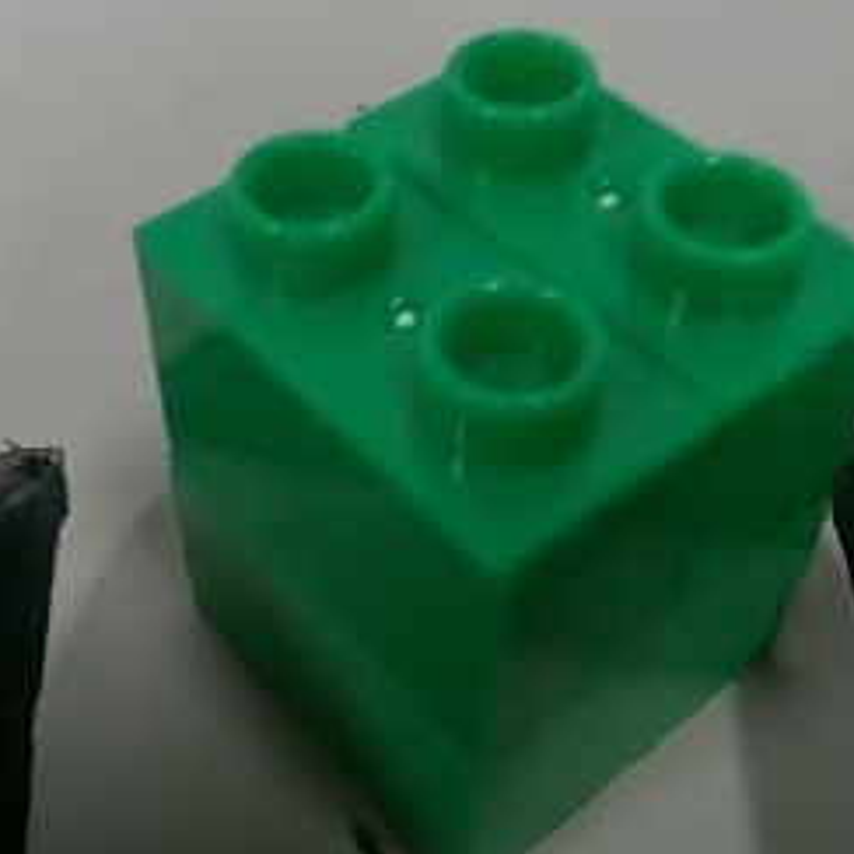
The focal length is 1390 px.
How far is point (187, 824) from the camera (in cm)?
9.7
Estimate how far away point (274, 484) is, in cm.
8.6
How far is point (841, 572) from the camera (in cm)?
11.0
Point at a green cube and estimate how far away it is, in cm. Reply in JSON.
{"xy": [512, 463], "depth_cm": 7.2}
